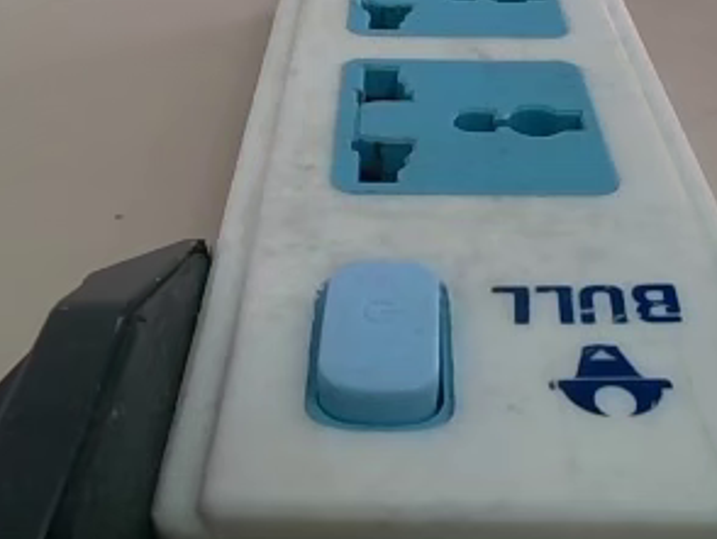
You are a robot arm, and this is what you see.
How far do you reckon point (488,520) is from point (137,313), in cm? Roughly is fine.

Best guess: 3 cm.

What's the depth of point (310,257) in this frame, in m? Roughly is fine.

It's about 0.10 m away.

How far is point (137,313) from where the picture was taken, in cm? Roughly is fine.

About 8 cm from the camera.

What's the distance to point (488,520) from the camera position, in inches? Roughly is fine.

The camera is 3 in from point (488,520).

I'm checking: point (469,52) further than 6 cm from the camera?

Yes.

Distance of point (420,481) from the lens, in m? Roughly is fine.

About 0.08 m.

